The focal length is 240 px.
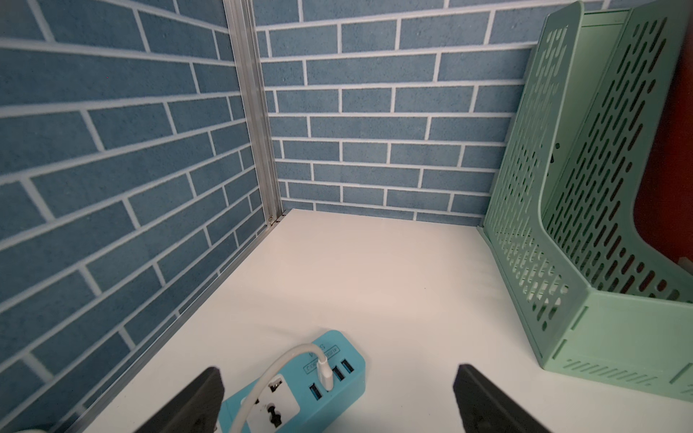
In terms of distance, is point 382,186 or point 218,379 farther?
point 382,186

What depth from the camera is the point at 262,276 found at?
13.34 inches

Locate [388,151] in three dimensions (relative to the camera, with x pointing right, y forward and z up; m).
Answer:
(0.092, 0.452, 0.135)

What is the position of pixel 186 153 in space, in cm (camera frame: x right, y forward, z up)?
(-21.9, 34.6, 10.2)

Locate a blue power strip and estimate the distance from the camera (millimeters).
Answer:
[354, 385], 194 millimeters

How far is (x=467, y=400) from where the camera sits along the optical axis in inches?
3.19

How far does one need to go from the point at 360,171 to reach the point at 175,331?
1.237 ft

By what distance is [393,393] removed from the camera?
0.206 m

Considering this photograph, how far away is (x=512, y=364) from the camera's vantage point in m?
0.224

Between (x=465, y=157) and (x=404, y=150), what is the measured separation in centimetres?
10.6

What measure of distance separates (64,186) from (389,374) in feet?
1.111

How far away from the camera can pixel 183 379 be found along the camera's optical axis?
0.741 feet

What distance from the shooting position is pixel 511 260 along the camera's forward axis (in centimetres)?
31.2

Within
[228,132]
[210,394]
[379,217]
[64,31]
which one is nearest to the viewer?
[210,394]

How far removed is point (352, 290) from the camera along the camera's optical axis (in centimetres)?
30.9

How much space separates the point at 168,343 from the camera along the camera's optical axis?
26.0 centimetres

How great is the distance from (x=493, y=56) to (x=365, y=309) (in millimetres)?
382

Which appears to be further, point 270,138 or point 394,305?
point 270,138
